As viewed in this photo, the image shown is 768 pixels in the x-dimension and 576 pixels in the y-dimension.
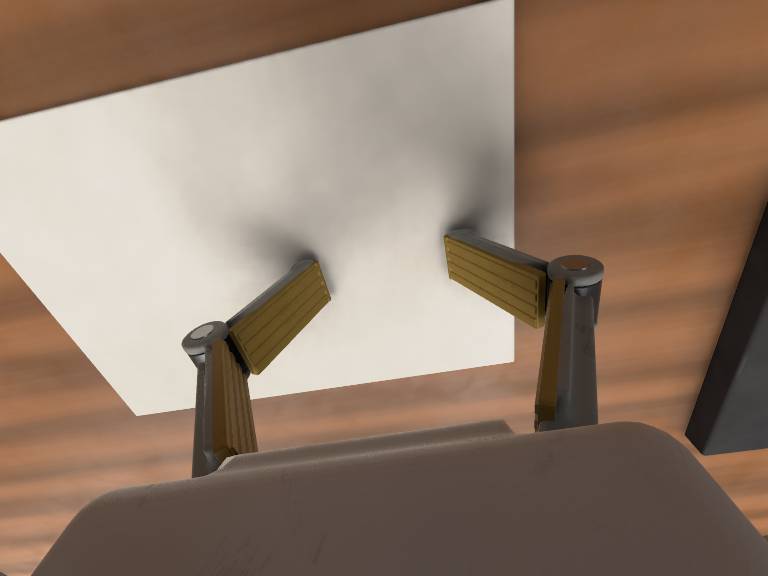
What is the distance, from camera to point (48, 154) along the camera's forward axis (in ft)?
0.48

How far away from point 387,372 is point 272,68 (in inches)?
6.64

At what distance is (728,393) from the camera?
0.20 meters

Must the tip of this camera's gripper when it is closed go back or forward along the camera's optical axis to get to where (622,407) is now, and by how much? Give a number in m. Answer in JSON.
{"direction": "forward", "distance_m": 0.061}

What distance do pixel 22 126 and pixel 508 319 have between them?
24.7 cm

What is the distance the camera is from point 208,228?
0.17m

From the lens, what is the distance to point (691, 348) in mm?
207

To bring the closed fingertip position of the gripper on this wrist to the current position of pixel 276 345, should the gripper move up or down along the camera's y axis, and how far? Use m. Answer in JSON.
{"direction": "down", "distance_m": 0.035}

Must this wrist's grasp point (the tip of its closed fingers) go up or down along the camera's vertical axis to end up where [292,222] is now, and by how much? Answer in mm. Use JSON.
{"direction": "up", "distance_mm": 22}

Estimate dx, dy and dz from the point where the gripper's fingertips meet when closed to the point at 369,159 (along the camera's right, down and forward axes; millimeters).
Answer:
(-7, -47, -23)

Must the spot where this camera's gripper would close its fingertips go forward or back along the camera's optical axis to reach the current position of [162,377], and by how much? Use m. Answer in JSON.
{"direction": "forward", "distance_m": 0.042}

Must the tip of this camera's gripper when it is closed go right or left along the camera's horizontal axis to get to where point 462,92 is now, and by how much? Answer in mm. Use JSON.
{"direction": "right", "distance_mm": 32}

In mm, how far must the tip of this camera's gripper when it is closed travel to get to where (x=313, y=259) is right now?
37

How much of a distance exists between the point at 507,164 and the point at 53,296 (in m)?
0.25

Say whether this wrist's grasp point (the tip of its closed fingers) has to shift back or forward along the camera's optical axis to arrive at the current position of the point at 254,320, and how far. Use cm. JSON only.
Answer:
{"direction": "back", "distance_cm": 3.7}

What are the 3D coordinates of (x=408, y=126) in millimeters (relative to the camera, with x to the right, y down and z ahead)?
(10, -69, 142)

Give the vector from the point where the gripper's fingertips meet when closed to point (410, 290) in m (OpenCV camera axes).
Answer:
(0.014, 0.011, 0.010)

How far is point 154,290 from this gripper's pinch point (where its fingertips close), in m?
0.13

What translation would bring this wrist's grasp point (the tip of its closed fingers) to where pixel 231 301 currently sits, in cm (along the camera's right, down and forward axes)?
(-8.5, 1.8, 1.4)

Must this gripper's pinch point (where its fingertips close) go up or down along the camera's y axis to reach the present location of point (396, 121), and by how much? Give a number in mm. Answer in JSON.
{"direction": "up", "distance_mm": 61}
